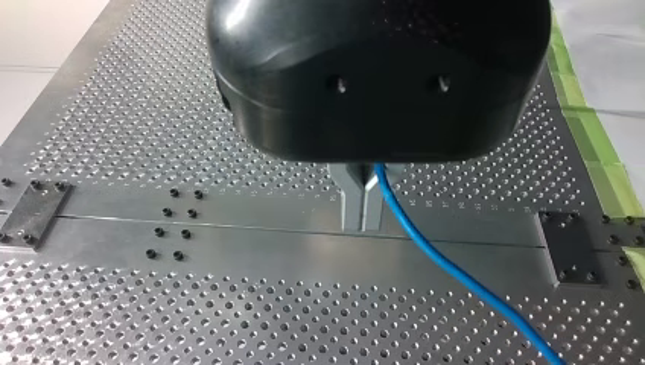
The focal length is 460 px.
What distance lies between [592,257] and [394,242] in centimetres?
22.2

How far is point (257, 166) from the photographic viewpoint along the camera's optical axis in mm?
610

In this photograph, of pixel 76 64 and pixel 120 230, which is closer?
pixel 120 230

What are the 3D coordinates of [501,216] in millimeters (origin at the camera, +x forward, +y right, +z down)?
(563, 211, 24)

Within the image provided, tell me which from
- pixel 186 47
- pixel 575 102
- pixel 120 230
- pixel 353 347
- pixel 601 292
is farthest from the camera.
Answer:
pixel 186 47

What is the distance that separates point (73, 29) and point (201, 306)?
1640 millimetres

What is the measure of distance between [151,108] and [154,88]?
4.8 centimetres

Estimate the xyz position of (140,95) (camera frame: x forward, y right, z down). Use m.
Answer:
(0.703, -0.283, -0.154)

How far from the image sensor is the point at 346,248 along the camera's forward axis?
527mm

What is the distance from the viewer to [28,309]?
1.550 ft

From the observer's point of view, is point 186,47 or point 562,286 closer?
point 562,286

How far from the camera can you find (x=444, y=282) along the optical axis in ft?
1.646

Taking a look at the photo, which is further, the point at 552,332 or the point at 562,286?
the point at 562,286

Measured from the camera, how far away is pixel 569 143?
2.131ft

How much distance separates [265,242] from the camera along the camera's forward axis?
53.0cm

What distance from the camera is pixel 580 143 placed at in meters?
0.650

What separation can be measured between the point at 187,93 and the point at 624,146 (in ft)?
2.088

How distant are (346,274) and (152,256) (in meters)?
0.215

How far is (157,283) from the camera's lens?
0.496m

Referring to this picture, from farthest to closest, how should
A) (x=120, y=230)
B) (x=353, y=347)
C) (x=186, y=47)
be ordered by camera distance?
1. (x=186, y=47)
2. (x=120, y=230)
3. (x=353, y=347)

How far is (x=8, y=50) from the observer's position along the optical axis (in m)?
1.803

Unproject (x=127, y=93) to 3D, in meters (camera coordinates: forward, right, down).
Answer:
(0.704, -0.304, -0.157)

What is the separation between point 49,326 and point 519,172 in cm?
57.3
